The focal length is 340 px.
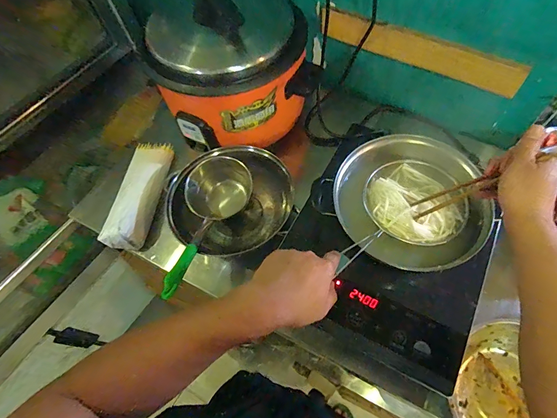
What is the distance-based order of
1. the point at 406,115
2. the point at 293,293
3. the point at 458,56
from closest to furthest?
1. the point at 293,293
2. the point at 458,56
3. the point at 406,115

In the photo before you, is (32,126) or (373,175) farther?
(32,126)

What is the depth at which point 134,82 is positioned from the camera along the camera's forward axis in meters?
1.203

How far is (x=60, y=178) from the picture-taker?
3.413 ft

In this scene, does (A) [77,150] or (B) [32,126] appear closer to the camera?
(B) [32,126]

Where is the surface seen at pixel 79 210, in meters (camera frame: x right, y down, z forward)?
(-0.600, 0.004, 1.086)

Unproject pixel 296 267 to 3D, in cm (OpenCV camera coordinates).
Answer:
(2.2, 6.9, 39.5)

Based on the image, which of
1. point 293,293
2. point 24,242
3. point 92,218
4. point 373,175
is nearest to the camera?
point 293,293

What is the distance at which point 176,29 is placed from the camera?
45.19 inches

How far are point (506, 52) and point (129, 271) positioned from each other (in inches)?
46.81

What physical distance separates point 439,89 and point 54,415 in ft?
2.971

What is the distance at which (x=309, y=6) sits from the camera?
80.7 centimetres

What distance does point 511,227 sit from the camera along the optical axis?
1.318ft

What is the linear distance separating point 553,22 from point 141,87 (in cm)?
117.8

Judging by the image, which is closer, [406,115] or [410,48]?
[410,48]

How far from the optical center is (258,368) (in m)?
1.132

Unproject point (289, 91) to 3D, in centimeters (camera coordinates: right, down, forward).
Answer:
(2.6, -25.0, 72.2)

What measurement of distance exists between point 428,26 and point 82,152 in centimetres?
109.3

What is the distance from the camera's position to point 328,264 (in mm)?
411

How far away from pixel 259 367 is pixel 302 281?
0.869m

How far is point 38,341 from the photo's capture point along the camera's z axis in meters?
1.025

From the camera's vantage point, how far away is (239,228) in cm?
77.0

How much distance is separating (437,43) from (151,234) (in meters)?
0.761
